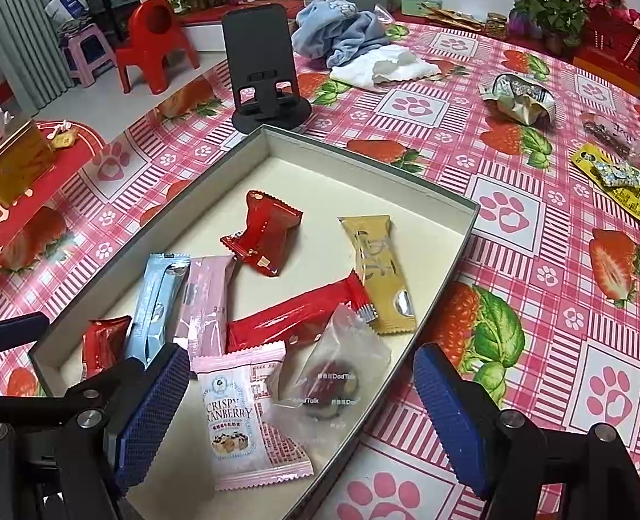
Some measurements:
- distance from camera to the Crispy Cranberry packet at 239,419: 6.0 inches.
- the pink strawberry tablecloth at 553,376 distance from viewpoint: 6.5 inches.
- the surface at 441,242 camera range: 8.9 inches.
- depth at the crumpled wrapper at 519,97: 11.2 inches.
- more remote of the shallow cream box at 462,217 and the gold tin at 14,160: The gold tin.
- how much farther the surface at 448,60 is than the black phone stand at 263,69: 4.7 inches.
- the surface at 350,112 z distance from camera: 12.8 inches.
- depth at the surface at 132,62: 54.4 inches.
